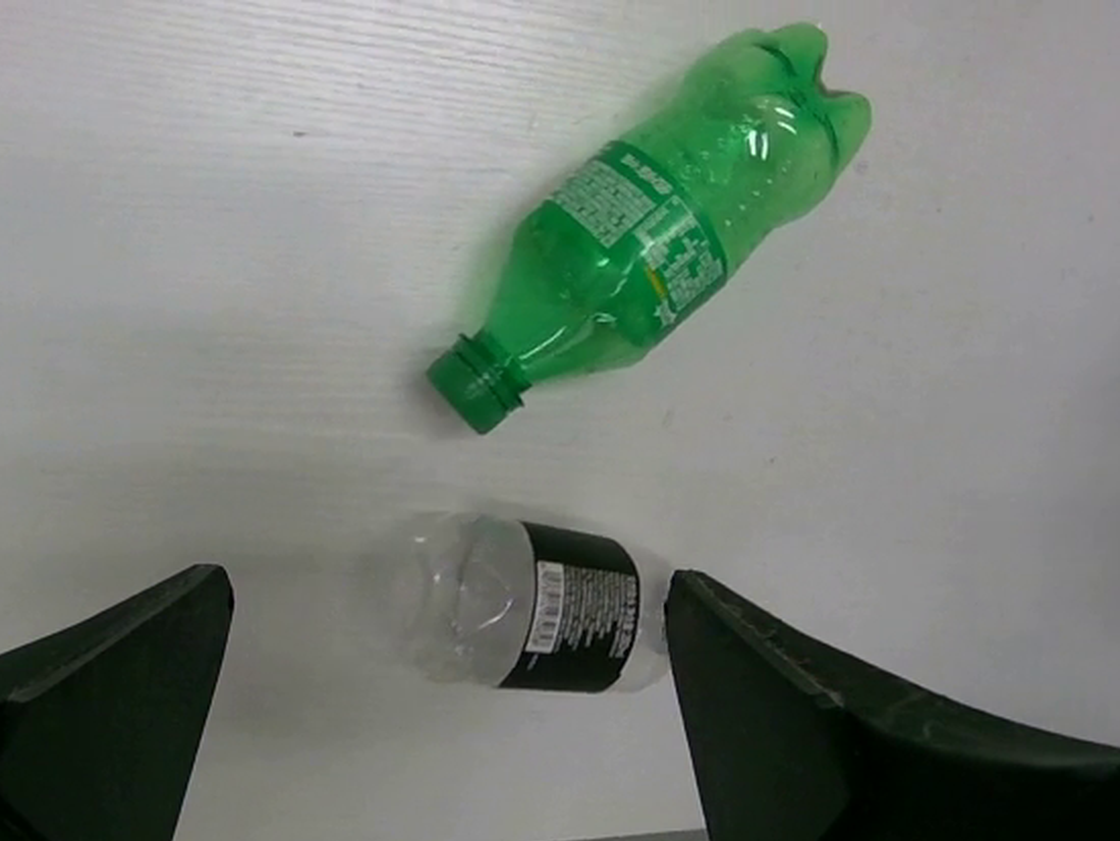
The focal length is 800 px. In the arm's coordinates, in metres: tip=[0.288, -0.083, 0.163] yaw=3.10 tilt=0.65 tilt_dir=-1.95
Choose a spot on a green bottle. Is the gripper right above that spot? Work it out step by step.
Green bottle: at (648, 229)
Spot straight below the gripper: (359, 429)
Error right in the image ≈ 0.081 m
Error up in the image ≈ 0.068 m
Image right, in the arm's axes = (cos(yaw), sin(yaw)) = (cos(3.10), sin(3.10)) = (-0.999, 0.042)
Image up, in the arm's axes = (-sin(yaw), cos(yaw)) = (-0.042, -0.999)
Move = error right × image right + error up × image up = 0.081 × (-0.999, 0.042) + 0.068 × (-0.042, -0.999) = (-0.084, -0.065) m
Goal = tip + move = (0.288, -0.083) + (-0.084, -0.065) = (0.204, -0.148) m
Distance to move = √((-0.084)² + (-0.065)²) = 0.106 m
Lined up (within 0.02 m)? 0.106 ≥ 0.02, so no
